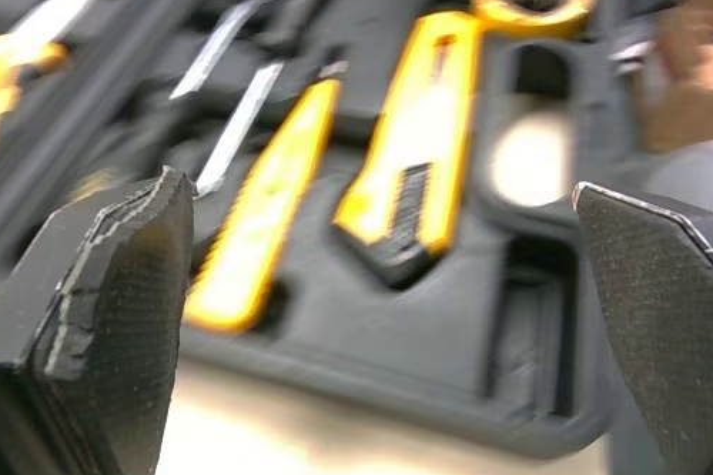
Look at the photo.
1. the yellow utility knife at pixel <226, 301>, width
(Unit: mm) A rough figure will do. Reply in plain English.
The width across the yellow utility knife at pixel <226, 301> works out to 22 millimeters.
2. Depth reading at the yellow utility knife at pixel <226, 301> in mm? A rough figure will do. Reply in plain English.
The distance from the camera to the yellow utility knife at pixel <226, 301> is 169 millimeters.
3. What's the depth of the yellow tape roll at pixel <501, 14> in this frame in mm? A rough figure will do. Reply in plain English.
Looking through the camera, the yellow tape roll at pixel <501, 14> is about 242 millimeters away.
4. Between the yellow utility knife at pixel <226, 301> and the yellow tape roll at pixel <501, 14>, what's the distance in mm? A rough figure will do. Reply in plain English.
The distance from the yellow utility knife at pixel <226, 301> to the yellow tape roll at pixel <501, 14> is 171 millimeters.
